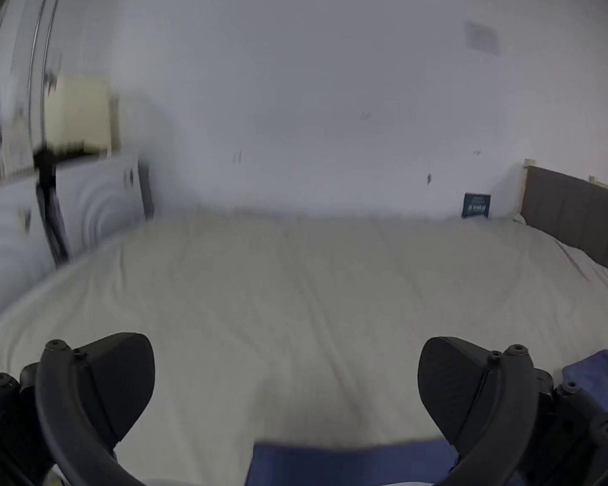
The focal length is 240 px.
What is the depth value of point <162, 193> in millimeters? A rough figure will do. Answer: roughly 1317 mm
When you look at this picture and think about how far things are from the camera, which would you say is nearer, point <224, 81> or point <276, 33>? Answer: point <276, 33>
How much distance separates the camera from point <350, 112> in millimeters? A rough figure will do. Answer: roughly 1011 mm
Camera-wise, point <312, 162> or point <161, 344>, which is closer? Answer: point <161, 344>
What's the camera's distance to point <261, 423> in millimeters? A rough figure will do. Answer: roughly 282 mm
